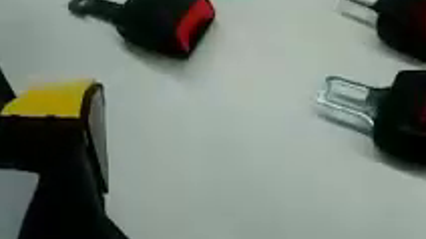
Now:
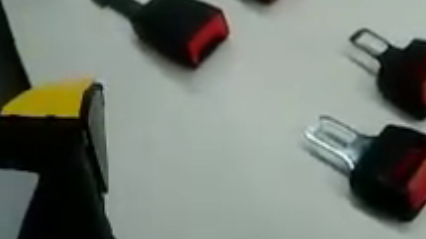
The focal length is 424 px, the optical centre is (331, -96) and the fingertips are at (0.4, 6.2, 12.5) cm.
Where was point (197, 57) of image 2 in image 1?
[188, 44]
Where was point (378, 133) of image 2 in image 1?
[391, 83]
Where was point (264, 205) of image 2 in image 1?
[287, 182]
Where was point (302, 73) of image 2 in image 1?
[297, 38]
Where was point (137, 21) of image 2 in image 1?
[120, 21]
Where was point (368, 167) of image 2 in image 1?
[389, 119]
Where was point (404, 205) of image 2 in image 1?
out of view
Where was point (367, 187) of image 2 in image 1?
[392, 139]
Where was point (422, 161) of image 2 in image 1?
out of view
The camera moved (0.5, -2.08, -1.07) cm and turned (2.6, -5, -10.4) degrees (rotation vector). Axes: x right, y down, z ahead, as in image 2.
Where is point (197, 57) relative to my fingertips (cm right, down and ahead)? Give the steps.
In image 1: (188, 44)
Lens distortion: too large to triangulate
Depth ~ 29.3 cm
Right of the camera ~ -10.0 cm
Down from the camera ~ 11.5 cm
Offset = (right, down, depth) - fingertips = (-10.0, 11.5, 29.3) - (0.4, 6.2, 12.5) = (-10.4, 5.3, 16.8) cm
Would closing now pinch that exact spot? no
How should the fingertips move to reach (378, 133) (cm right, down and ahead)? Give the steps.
In image 1: (391, 83)
Lens distortion: too large to triangulate
Depth ~ 22.4 cm
Right of the camera ~ 2.8 cm
Down from the camera ~ 13.6 cm
Offset = (right, down, depth) - fingertips = (2.8, 13.6, 22.4) - (0.4, 6.2, 12.5) = (2.4, 7.4, 9.9) cm
Would closing now pinch that exact spot? no
